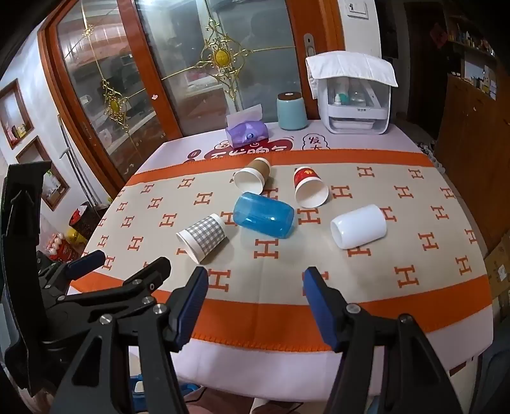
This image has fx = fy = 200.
Determine the 3D coordinates of the teal canister in the camera frame, defined as x right, y down, z forward, and express them in cm. (12.6, -38.7, 60.8)
